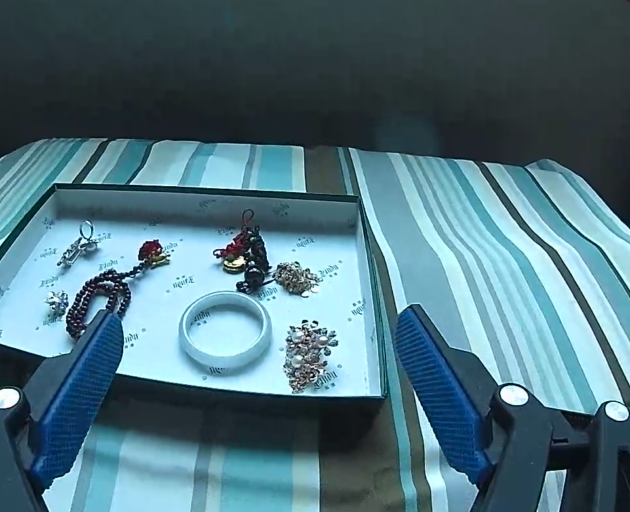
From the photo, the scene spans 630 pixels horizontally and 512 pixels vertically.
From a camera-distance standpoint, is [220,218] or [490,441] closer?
[490,441]

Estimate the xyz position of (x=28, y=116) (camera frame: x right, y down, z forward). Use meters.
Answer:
(-0.650, -0.307, 0.710)

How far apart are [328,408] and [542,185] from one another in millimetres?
487

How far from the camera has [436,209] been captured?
0.464m

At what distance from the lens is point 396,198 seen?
477 mm

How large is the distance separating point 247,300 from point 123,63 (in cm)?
62.6

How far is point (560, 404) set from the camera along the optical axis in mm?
255

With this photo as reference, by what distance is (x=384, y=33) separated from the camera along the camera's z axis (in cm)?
64.9

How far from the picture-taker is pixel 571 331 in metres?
0.308

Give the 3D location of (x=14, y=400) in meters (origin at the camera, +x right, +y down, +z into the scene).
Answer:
(-0.062, 0.033, 0.065)

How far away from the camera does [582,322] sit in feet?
1.036

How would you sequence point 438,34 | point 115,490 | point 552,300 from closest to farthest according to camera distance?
point 115,490, point 552,300, point 438,34

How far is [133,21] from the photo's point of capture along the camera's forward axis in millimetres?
604

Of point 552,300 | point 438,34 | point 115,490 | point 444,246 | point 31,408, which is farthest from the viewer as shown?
point 438,34

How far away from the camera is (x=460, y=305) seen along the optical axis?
332mm

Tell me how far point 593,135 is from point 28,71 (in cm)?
132.0

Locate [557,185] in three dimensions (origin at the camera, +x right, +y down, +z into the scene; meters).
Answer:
(0.379, -0.095, 0.538)

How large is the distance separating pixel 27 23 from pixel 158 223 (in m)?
0.638

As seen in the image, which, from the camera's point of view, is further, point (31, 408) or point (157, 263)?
point (157, 263)

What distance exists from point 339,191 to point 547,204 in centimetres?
29.8

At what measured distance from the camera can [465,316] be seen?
0.324 metres

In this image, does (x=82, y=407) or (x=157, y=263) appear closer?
(x=82, y=407)

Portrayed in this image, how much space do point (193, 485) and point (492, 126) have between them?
2.735ft
